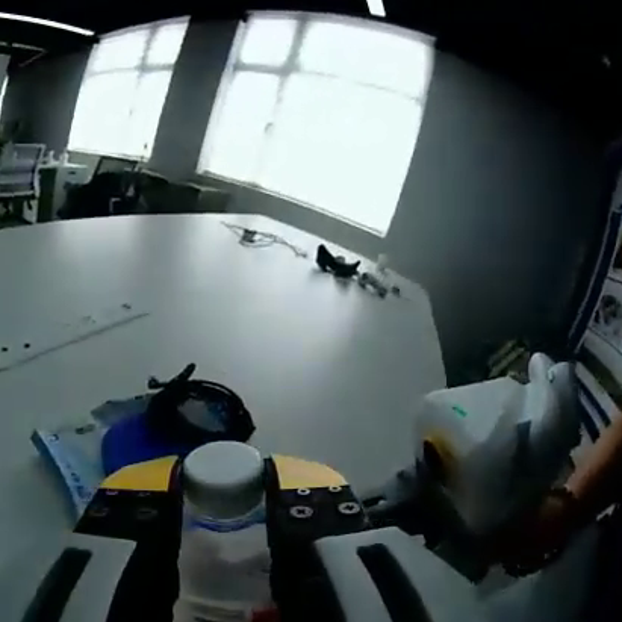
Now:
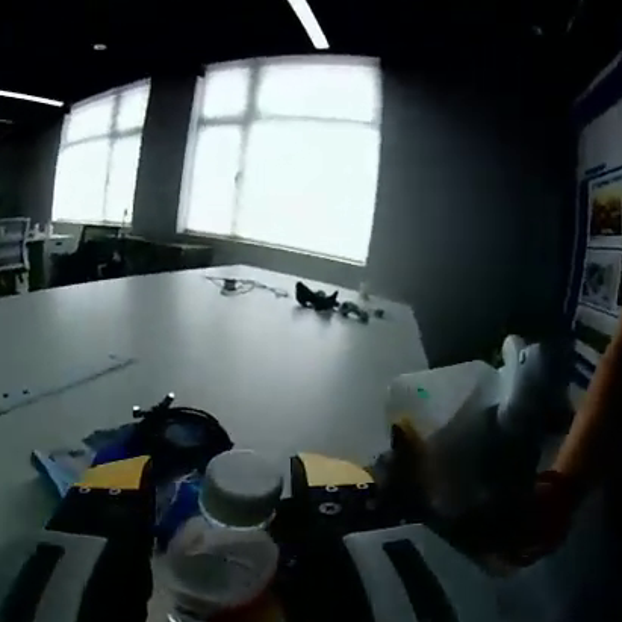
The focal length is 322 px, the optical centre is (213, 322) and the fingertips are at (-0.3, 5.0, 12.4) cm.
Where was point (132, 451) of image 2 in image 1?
[153, 440]
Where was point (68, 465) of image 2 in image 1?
[75, 444]
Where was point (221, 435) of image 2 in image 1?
[246, 418]
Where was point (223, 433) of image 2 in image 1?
[247, 416]
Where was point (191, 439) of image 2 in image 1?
[216, 423]
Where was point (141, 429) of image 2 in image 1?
[158, 402]
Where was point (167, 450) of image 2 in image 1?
[186, 433]
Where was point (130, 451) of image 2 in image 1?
[150, 438]
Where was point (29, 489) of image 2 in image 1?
[32, 471]
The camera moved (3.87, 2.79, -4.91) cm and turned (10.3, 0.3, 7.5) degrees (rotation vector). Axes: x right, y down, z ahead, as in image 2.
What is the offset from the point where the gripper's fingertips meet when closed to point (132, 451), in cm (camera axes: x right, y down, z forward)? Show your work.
Match in image 1: (153, 440)
Lens distortion: too large to triangulate
Estimated depth ≈ 33.6 cm
Right of the camera ≈ -9.2 cm
Down from the camera ≈ 14.7 cm
From the fingertips = (right, down, depth) − fingertips = (-9.2, 14.7, 33.6) − (-0.3, 5.0, 12.4) = (-8.9, 9.7, 21.2) cm
Between the fingers? no
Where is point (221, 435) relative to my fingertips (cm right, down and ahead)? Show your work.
Match in image 1: (246, 418)
Lens distortion: small
With the camera's turn undone = (246, 418) rotated by (-10.3, -0.3, -7.5) degrees = (264, 480)
Shift in y = 480 − 435 = 45 px
Pixels from centre = 480 − 322 = 158 px
Depth = (focal length × move down − pixels from centre × move ahead) / shift = (322 × 2.79 − 158 × (-4.91)) / 45 = (898.38 − (-775.78)) / 45 = 1674.16 / 45 = 37.2 cm
Right of the camera ≈ 1.0 cm
Down from the camera ≈ 13.6 cm
From the fingertips = (right, down, depth) − fingertips = (1.0, 13.6, 37.2) − (-0.3, 5.0, 12.4) = (1.3, 8.6, 24.8) cm
Between the fingers? no
